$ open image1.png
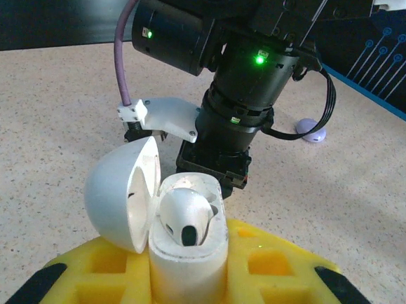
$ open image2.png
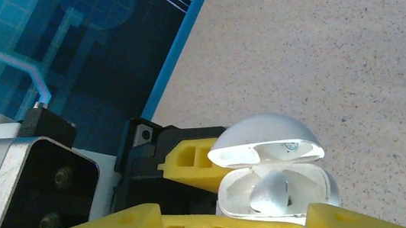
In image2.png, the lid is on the right.
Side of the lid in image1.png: left.
